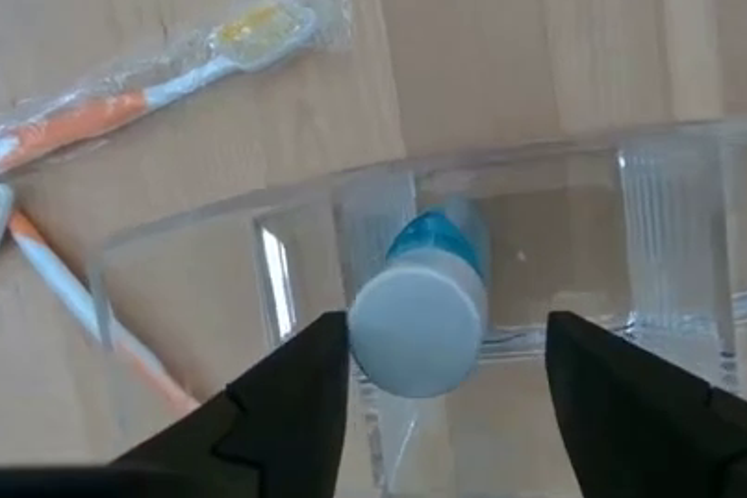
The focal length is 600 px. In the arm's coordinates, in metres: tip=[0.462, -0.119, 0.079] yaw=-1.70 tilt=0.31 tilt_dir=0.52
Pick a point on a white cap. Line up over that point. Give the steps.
White cap: at (419, 308)
Where the gripper would land: (456, 338)
Offset right in the image ~ -0.005 m
Offset up in the image ~ 0.008 m
Image right, in the arm's axes = (cos(yaw), sin(yaw)) = (cos(-1.70), sin(-1.70)) = (-0.129, -0.992)
Image up, in the arm's axes = (-sin(yaw), cos(yaw)) = (0.992, -0.129)
Move = offset right * image right + offset up * image up = -0.005 * (-0.129, -0.992) + 0.008 * (0.992, -0.129) = (0.009, 0.004) m
Target = tip + move = (0.462, -0.119) + (0.009, 0.004) = (0.471, -0.115) m
Distance to move = sqrt(0.009**2 + 0.004**2) = 0.010 m
Lined up to begin with (within 0.02 m)? 0.010 < 0.02, so yes
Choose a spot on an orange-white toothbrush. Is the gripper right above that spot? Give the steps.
Orange-white toothbrush: at (262, 36)
Where the gripper would land: (456, 338)
Offset right in the image ~ -0.070 m
Offset up in the image ~ 0.072 m
Image right, in the arm's axes = (cos(yaw), sin(yaw)) = (cos(-1.70), sin(-1.70)) = (-0.129, -0.992)
Image up, in the arm's axes = (-sin(yaw), cos(yaw)) = (0.992, -0.129)
Move = offset right * image right + offset up * image up = -0.070 * (-0.129, -0.992) + 0.072 * (0.992, -0.129) = (0.080, 0.060) m
Target = tip + move = (0.462, -0.119) + (0.080, 0.060) = (0.542, -0.059) m
Distance to move = sqrt(0.080**2 + 0.060**2) = 0.100 m
Lined up (within 0.02 m)? 0.100 >= 0.02, so no
